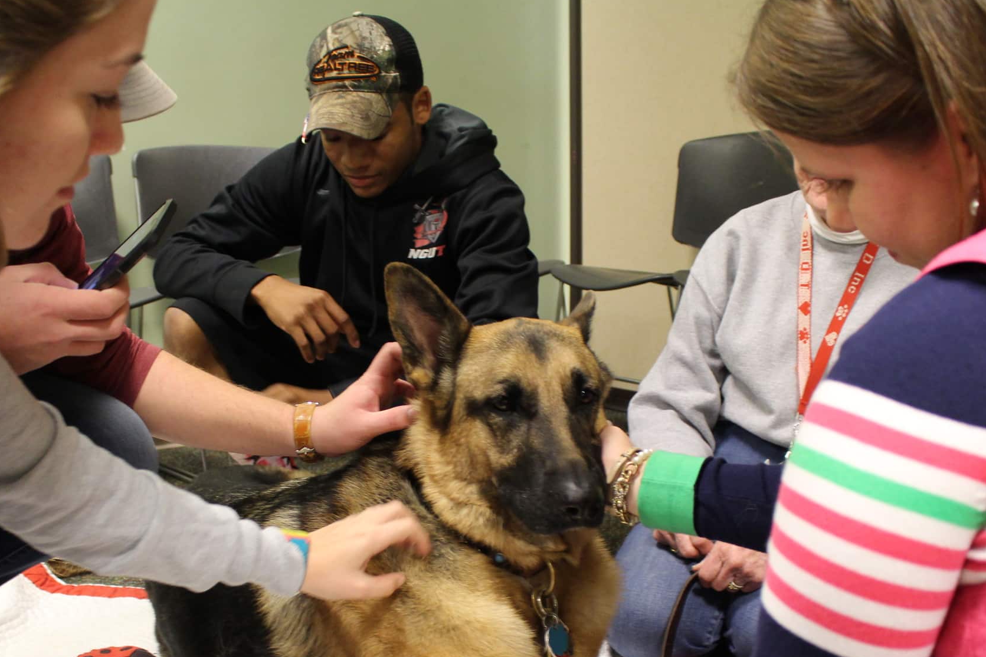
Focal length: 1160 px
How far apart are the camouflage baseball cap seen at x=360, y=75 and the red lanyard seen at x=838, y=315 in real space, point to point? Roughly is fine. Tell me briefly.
~83cm
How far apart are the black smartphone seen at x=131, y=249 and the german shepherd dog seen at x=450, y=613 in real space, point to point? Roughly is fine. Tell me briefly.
~47cm
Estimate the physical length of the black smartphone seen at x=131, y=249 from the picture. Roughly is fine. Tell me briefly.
Estimated 12cm.
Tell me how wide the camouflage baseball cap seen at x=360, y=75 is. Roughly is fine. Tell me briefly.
The camouflage baseball cap seen at x=360, y=75: about 16cm.
